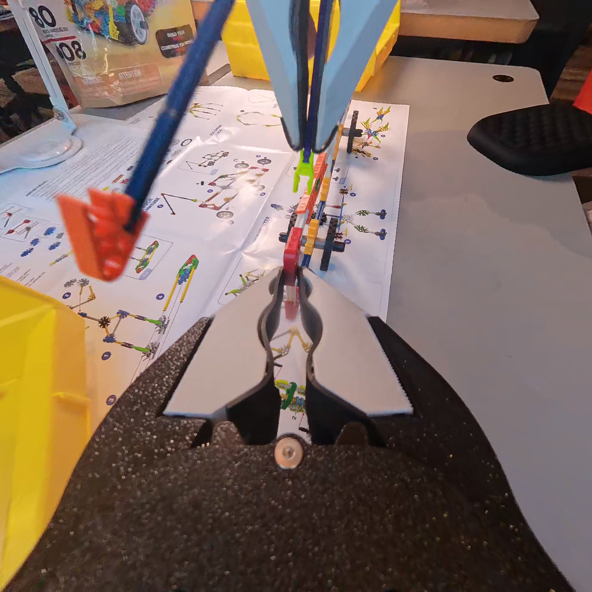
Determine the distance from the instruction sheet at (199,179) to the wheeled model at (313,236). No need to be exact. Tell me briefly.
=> 218mm
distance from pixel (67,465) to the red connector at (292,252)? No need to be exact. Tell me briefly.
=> roughly 149mm
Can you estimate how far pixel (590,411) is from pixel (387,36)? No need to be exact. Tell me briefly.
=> Close to 609mm.
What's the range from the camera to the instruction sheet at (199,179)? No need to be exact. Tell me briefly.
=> Approximately 311mm.
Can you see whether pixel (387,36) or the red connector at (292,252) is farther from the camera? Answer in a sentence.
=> Pixel (387,36) is the farther one.
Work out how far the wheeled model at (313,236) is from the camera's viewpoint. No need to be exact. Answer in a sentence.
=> I'd say 173mm.
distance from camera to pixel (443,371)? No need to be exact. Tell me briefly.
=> Maybe 177mm.
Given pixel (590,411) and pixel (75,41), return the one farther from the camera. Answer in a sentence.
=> Pixel (75,41) is farther.
